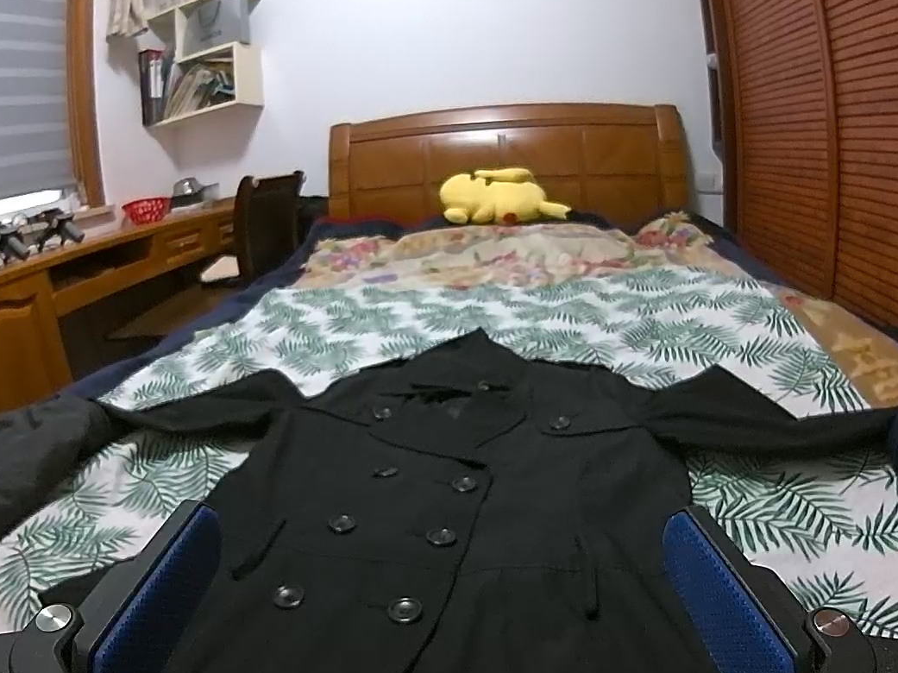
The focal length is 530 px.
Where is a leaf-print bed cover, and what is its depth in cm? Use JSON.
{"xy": [838, 526], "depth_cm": 35.4}
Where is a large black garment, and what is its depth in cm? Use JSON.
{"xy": [441, 604], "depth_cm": 33.8}
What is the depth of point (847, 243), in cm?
87.9
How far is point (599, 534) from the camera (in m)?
0.396
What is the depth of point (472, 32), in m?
1.925
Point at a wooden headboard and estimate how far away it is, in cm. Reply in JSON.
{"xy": [613, 160], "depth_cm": 190.8}
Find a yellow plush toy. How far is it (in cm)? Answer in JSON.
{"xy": [503, 195], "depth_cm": 184.1}
